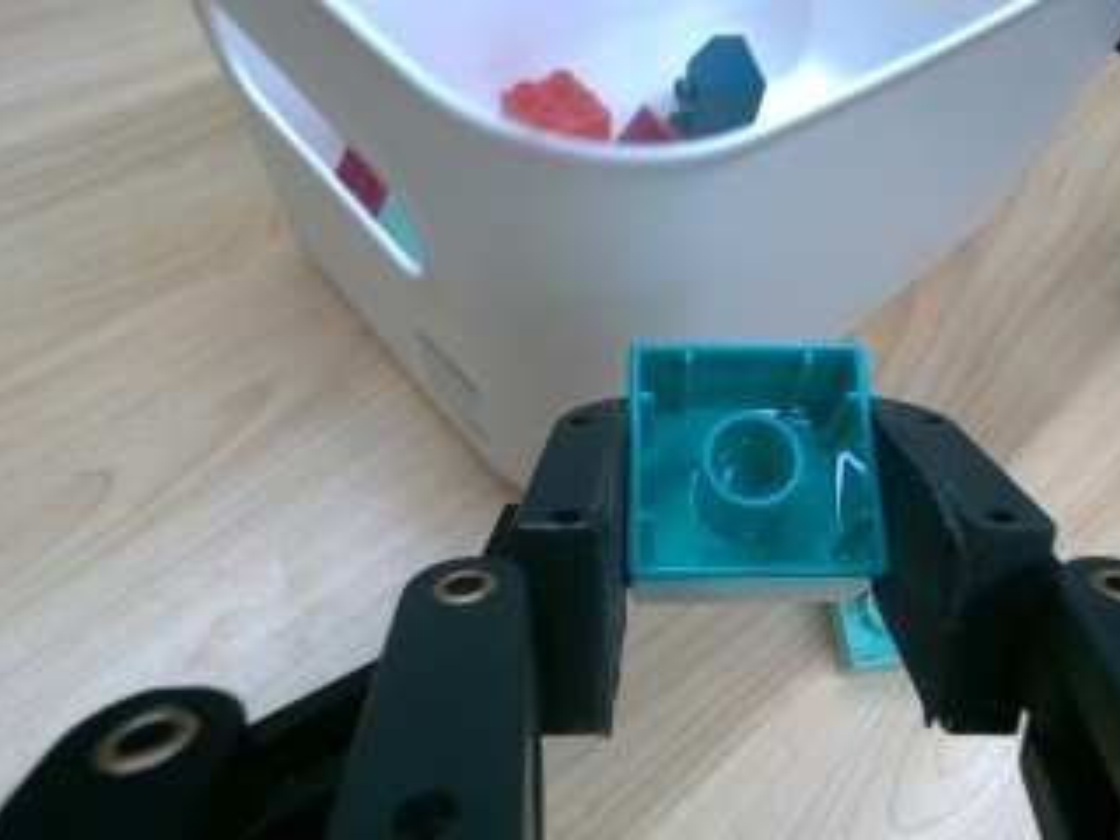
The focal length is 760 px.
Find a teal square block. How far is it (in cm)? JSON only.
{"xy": [757, 509], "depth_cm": 9.2}
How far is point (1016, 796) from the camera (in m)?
0.217
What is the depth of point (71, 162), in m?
0.273
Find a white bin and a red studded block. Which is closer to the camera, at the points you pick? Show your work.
White bin: at (747, 236), depth ≈ 14.0 cm
Red studded block: at (551, 103), depth ≈ 28.7 cm
Compare the depths: 14.0 < 28.7
Closer: white bin
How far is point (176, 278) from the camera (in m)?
0.256
